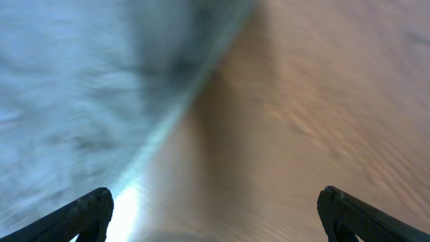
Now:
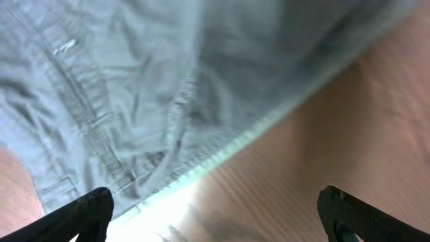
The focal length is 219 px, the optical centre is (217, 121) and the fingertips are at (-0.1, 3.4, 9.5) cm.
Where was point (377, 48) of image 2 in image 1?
[228, 57]
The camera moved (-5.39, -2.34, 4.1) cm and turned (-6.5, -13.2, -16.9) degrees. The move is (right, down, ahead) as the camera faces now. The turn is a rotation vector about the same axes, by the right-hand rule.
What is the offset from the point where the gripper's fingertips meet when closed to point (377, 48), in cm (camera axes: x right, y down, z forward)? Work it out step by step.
Match in image 1: (228, 57)
Lens distortion: small
With the camera's turn undone = (228, 57) rotated by (6.5, 13.2, 16.9) degrees = (305, 40)
Disparity in x = 305 − 377 = -72 px
Pixels from centre = 305 − 217 = 88 px
Depth = (focal length × move right − pixels from centre × move ahead) / disparity = (219 × (-5.39) − 88 × 4.1) / (-72) = (-1180.41 − 360.8) / (-72) = -1541.21 / (-72) = 21.4 cm
Right of the camera ≈ 15.8 cm
Down from the camera ≈ -7.3 cm
From the fingertips = (right, down, depth) − fingertips = (15.8, -7.3, 21.4) − (-0.1, 3.4, 9.5) = (15.9, -10.7, 11.9) cm
If I closed now, would that point be between the fingertips? no
